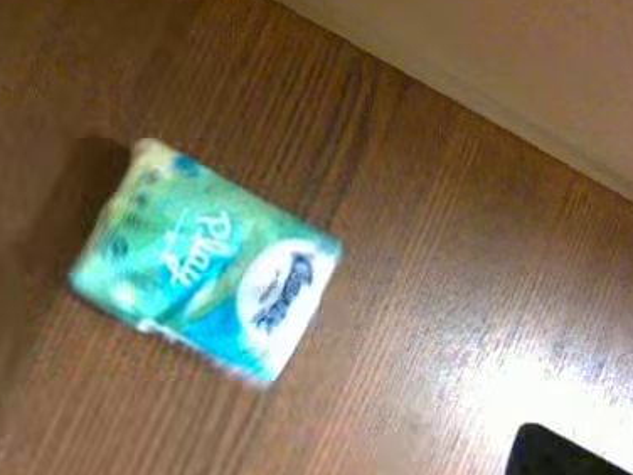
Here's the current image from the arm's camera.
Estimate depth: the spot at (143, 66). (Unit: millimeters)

200 mm.

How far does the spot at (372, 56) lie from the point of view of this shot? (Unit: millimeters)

About 228 mm.

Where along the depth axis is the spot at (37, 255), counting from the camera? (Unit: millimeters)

Roughly 184 mm from the viewpoint.

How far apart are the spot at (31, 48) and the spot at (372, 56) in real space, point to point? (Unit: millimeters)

133 mm

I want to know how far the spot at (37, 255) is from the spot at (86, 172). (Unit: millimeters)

They're about 35 mm apart.

